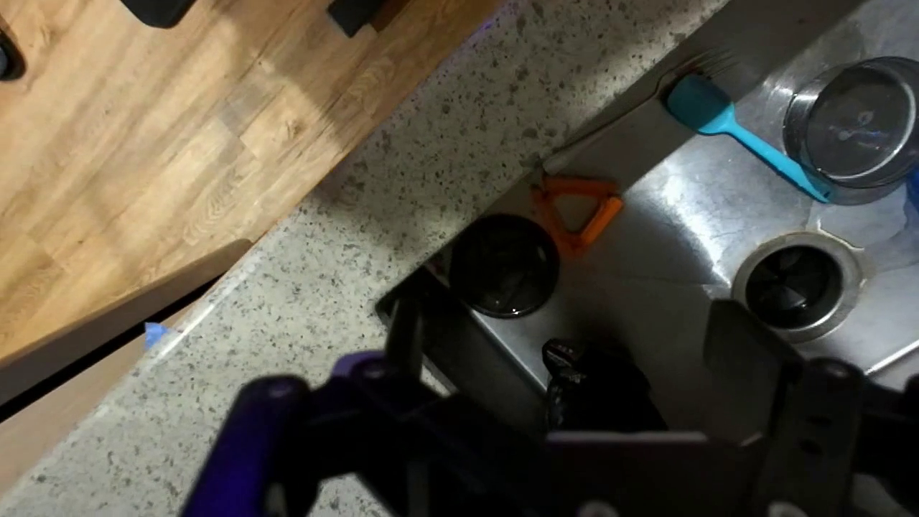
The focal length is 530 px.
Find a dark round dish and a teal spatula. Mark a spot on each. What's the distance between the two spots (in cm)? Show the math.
Dark round dish: at (505, 265), depth: about 52.7 cm
Teal spatula: at (747, 140), depth: about 47.4 cm
Difference in the image plane: about 24.1 cm
Depth difference = 52.7 - 47.4 = 5.3 cm
Distance = sqrt(difference in the image plane^2 + depth difference^2) = sqrt(24.1^2 + 5.3^2) = 24.7 cm
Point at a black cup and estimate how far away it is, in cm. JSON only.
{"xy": [604, 392], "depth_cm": 42.4}
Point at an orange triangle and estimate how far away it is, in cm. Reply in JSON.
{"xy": [578, 209], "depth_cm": 51.1}
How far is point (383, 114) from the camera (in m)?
1.226
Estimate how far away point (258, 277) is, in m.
0.397
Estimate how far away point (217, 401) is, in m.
0.434
